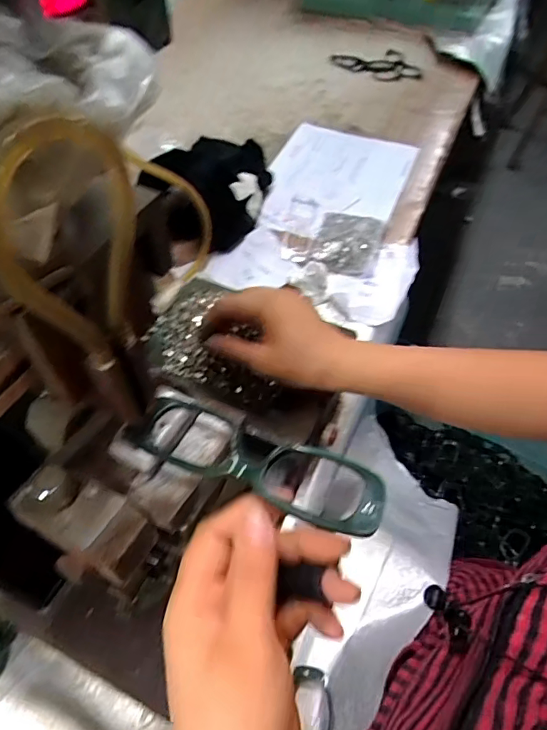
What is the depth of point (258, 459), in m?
0.252
